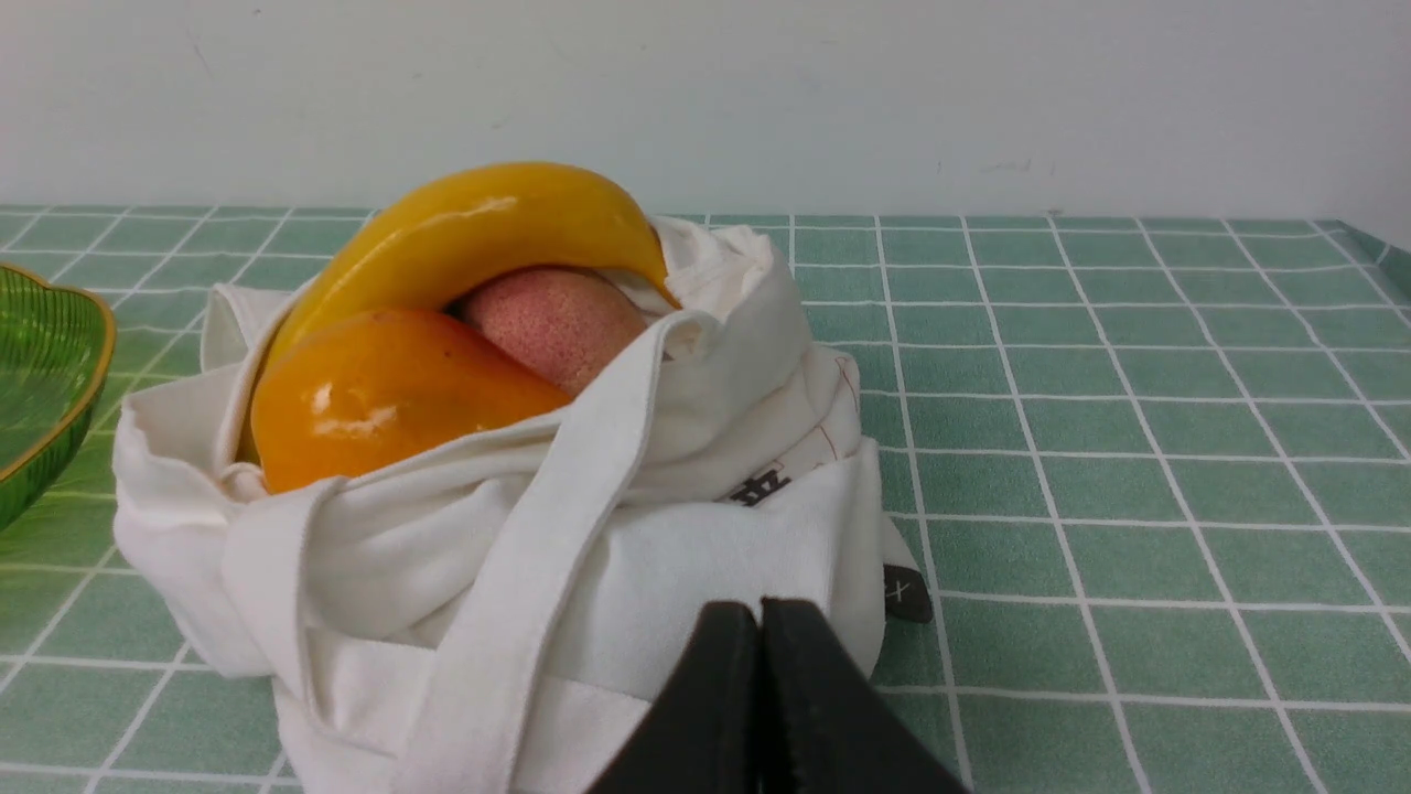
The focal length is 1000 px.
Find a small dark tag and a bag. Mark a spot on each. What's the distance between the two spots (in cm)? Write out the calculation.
Small dark tag: at (906, 591), depth ~ 32.5 cm
Bag: at (441, 553), depth ~ 25.3 cm
Difference in the image plane ~ 13.2 cm
Depth difference = 32.5 - 25.3 = 7.2 cm
Total distance = sqrt(difference in the image plane**2 + depth difference**2) = sqrt(13.2**2 + 7.2**2) = 15.0 cm
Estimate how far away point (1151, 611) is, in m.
0.336
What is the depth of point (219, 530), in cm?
26.7
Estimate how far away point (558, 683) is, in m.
0.223
